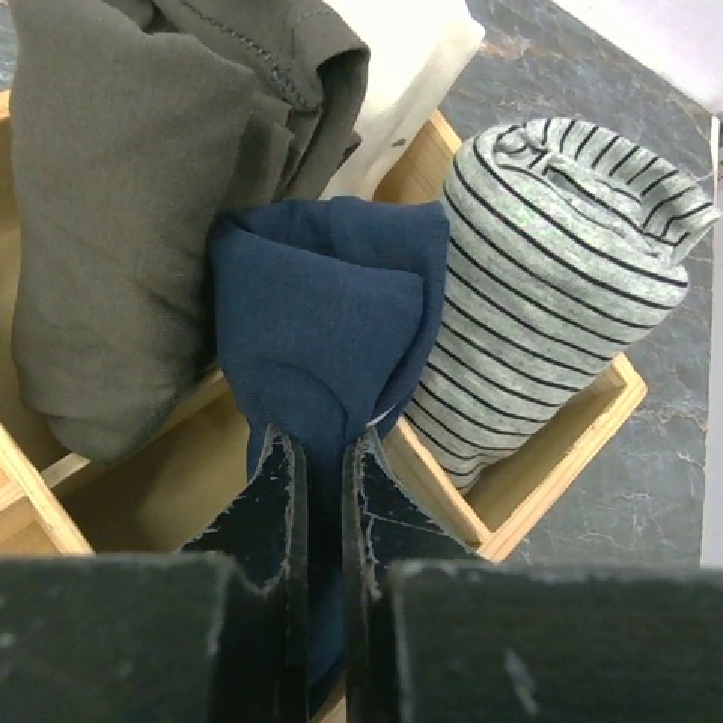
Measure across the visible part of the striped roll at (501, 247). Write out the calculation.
Real size ≈ 6.0 cm
Edge pixels: (445, 184), (605, 365)
Apparent size = √((605 - 445)² + (365 - 184)²) = 242 px
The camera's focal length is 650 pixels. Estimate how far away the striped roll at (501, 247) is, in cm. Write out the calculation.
Distance from the camera = focal length · real size / apparent size = 650 · 6.0 / 242 = 16.1 cm
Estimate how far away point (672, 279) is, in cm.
15.9
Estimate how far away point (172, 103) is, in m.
0.116
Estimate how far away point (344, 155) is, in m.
0.158
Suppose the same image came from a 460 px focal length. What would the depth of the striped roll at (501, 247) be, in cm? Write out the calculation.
Distance from the camera = focal length · real size / apparent size = 460 · 6.0 / 242 = 11.4 cm
